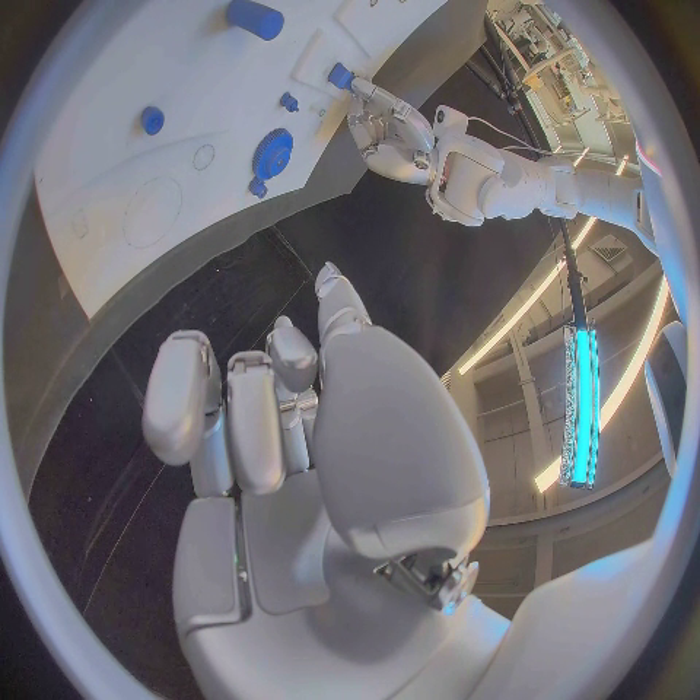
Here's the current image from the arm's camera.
Need the closer of the surface at (292, 302) and the surface at (320, 137) to the camera. Reply in plain English.
Answer: The nearer one is the surface at (320, 137).
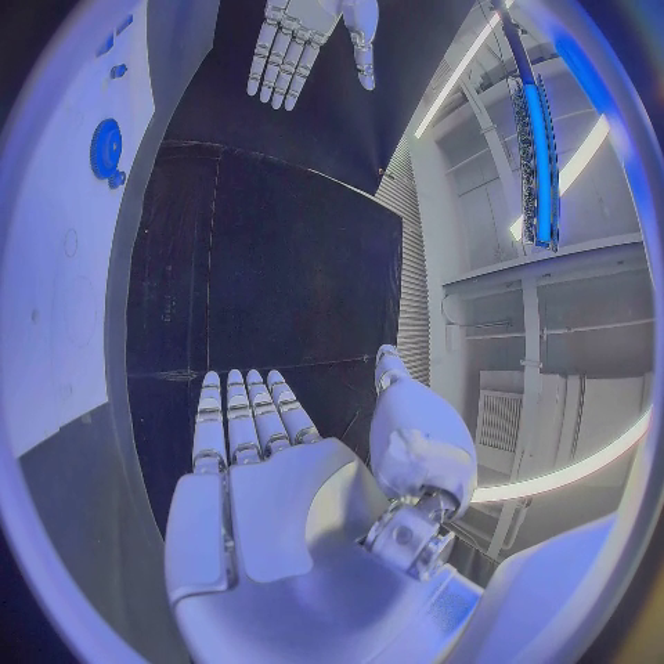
Need the closer of the surface at (324, 327) and the surface at (222, 242) to the camera. Reply in plain English.
Answer: The nearer one is the surface at (222, 242).
